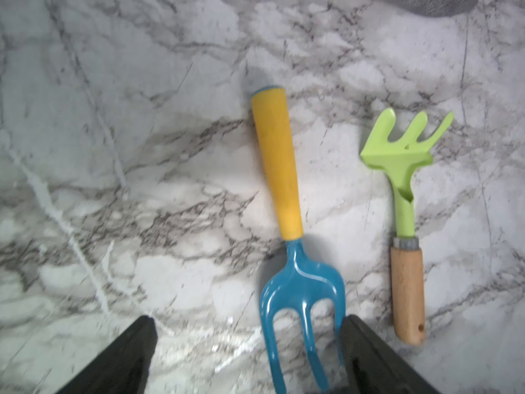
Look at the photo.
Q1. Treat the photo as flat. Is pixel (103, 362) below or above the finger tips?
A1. below

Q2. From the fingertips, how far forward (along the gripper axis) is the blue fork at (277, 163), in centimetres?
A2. 8 cm

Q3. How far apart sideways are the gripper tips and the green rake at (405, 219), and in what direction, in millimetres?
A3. right: 135 mm

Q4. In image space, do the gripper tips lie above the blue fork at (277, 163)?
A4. no

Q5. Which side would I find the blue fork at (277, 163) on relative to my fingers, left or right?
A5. right

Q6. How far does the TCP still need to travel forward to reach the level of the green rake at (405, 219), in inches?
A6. 4 in

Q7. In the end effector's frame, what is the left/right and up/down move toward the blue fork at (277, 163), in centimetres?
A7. right: 2 cm / up: 4 cm

